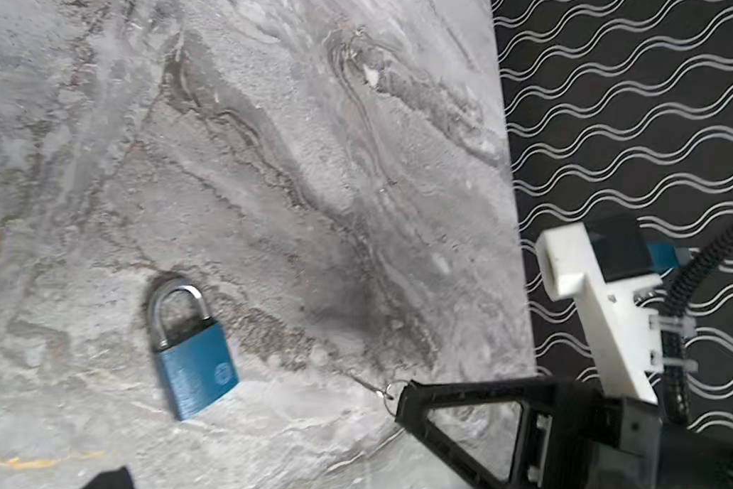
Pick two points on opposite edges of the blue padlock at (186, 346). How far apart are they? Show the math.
Real span ≈ 3.5 cm
Opposite edges: (156, 356), (223, 335)
Span in pixels = √((223 − 156)² + (356 − 335)²) = 70 px
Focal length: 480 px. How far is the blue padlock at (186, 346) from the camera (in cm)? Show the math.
Depth = focal length × real span / span in pixels = 480 × 3.5 / 70 = 24.0 cm
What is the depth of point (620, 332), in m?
0.22
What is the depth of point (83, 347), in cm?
21.7
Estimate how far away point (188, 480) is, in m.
0.24
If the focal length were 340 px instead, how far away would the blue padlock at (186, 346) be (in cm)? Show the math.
Depth = focal length × real span / span in pixels = 340 × 3.5 / 70 = 17.0 cm
